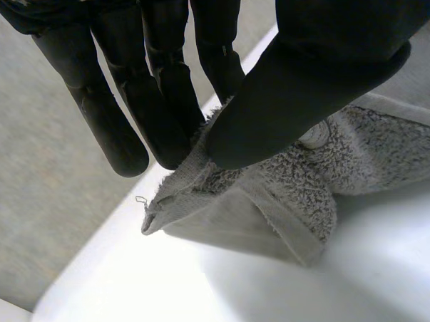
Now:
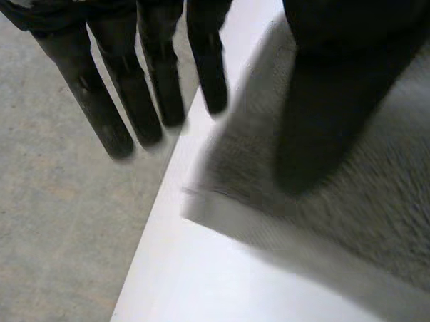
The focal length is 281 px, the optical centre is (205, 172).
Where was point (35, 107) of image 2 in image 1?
[54, 114]
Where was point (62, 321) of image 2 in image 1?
[11, 276]
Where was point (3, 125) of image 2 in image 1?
[26, 119]
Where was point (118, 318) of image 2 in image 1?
[56, 287]
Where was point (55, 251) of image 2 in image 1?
[27, 221]
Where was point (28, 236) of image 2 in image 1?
[12, 203]
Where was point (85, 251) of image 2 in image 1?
[49, 228]
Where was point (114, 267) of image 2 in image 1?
[67, 248]
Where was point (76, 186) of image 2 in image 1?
[62, 178]
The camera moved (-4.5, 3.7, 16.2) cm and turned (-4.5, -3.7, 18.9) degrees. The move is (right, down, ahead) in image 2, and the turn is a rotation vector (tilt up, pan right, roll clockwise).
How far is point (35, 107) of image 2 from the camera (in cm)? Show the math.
Match in image 1: (54, 114)
Lens distortion: small
Corrected for the turn = (54, 114) rotated by (4.5, 3.7, -18.9) degrees = (61, 142)
Shift in y = 142 − 107 = 35 px
Pixels from centre = 142 − 172 = -30 px
Depth = (focal length × move down − pixels from centre × move ahead) ÷ shift = (281 × 3.7 − (-30) × 16.2) ÷ 35 = (1039.7 − (-486)) ÷ 35 = 1525.7 ÷ 35 = 43.6 cm
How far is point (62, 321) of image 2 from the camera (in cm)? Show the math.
Match in image 1: (11, 276)
Lens distortion: small
Corrected for the turn = (11, 276) rotated by (4.5, 3.7, -18.9) degrees = (79, 299)
Shift in y = 299 − 321 = -22 px
Pixels from centre = 299 − 172 = 127 px
Depth = (focal length × move down − pixels from centre × move ahead) ÷ shift = (281 × 3.7 − 127 × 16.2) ÷ (-22) = (1039.7 − 2057.4) ÷ (-22) = -1017.7 ÷ (-22) = 46.3 cm
